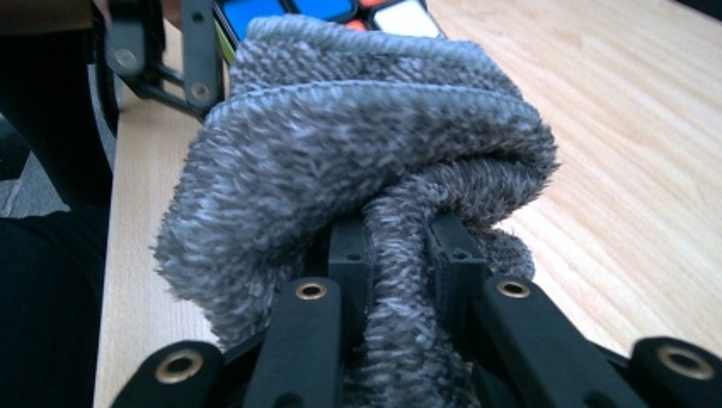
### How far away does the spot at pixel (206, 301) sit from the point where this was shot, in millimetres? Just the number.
82

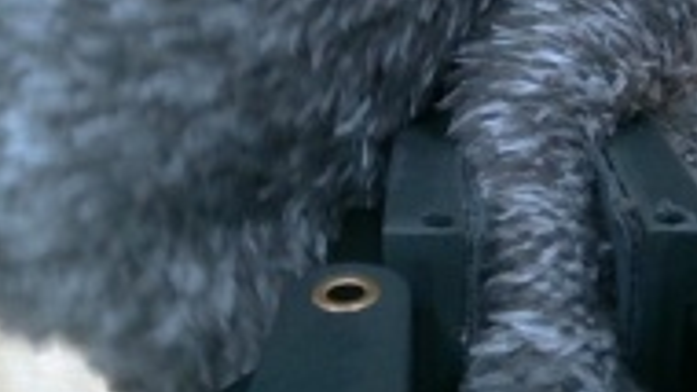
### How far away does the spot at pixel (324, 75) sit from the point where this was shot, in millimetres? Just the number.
85

